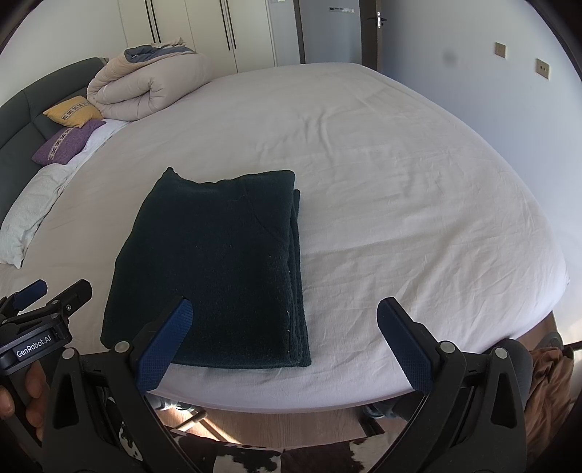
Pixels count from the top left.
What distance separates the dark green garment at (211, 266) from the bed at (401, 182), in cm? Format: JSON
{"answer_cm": 29.9}
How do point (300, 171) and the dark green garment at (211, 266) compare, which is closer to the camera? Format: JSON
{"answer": "dark green garment at (211, 266)"}
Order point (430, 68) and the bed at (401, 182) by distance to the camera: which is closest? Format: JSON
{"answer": "bed at (401, 182)"}
